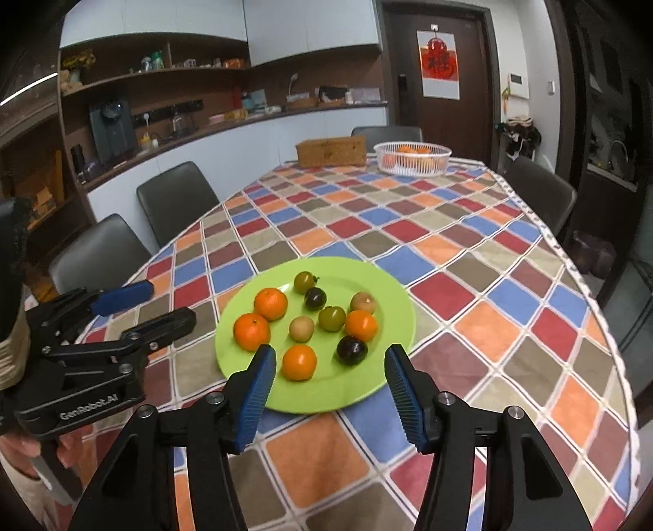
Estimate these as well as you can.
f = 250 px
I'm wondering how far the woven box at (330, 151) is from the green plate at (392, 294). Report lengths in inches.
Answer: They're about 28.9 in apart.
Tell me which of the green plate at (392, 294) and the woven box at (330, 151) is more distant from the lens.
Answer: The more distant is the woven box.
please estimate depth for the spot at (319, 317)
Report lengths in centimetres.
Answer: 26.6 cm.
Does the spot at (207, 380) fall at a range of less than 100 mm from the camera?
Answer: No
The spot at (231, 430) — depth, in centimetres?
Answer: It's roughly 6.7 cm from the lens.
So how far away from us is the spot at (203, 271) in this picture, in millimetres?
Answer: The depth is 411 mm.
